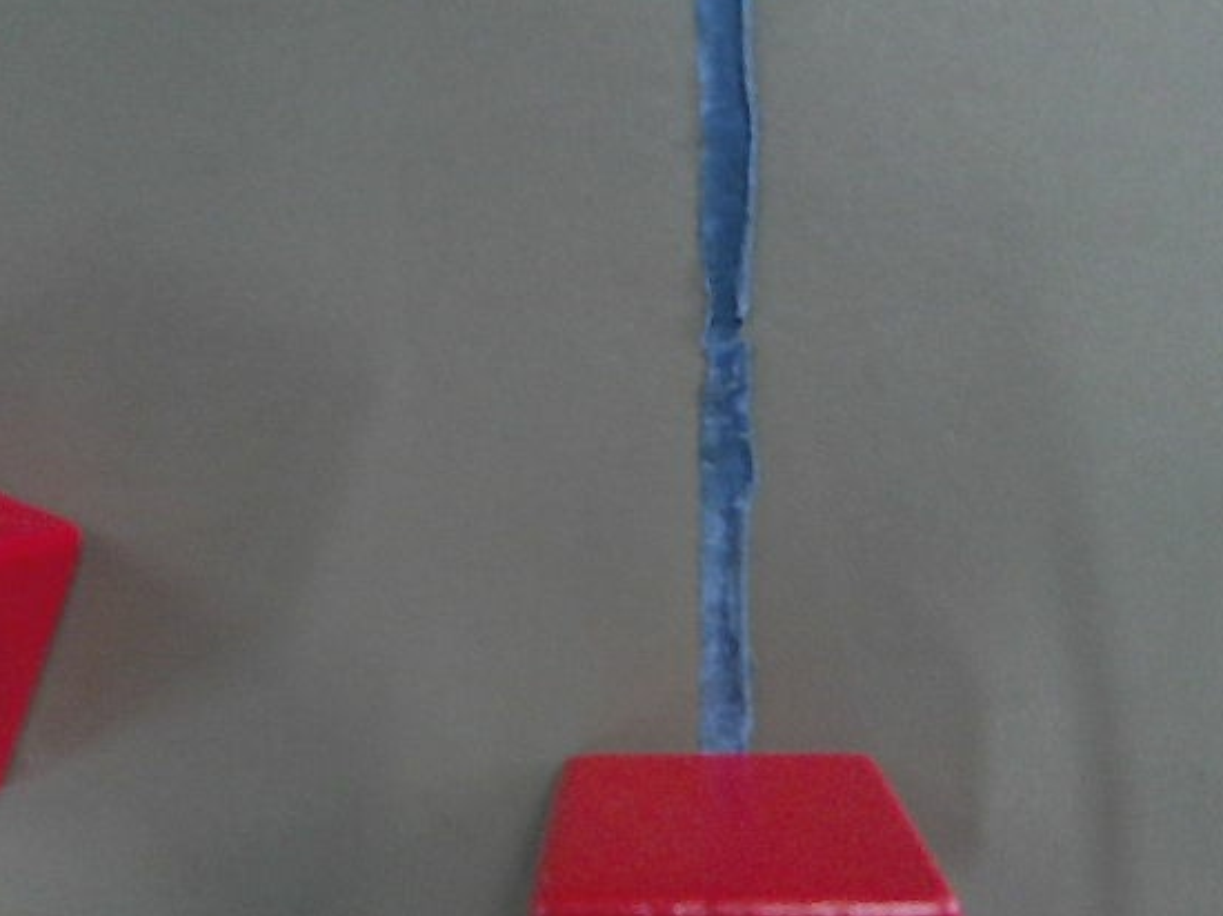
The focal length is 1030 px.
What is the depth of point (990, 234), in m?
0.160
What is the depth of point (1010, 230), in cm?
16.0
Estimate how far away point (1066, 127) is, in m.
0.159
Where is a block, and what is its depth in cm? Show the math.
Location: (703, 879)
Edge pixels: (539, 880), (943, 880)
Size in the image = 943 - 539 = 404 px
True size ≈ 4.7 cm
Distance from the camera = focal length × true size / size in the image = 1030 × 4.7 / 404 = 12.0 cm
